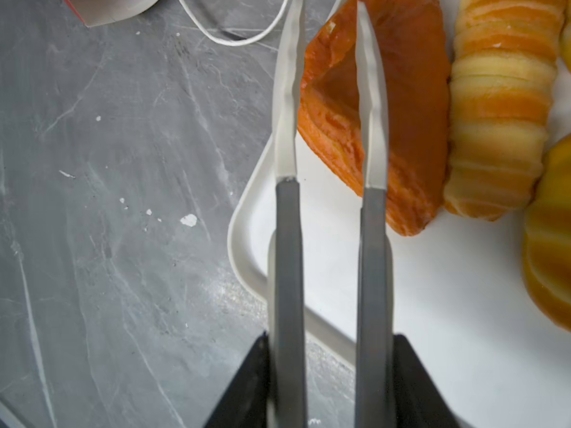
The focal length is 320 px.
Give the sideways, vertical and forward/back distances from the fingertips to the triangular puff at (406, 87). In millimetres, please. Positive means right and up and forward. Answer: [41, 46, 104]
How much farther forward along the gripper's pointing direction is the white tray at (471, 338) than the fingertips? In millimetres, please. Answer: 59
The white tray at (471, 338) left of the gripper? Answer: No
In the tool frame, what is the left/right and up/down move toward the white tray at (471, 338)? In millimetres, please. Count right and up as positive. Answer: [80, -74]
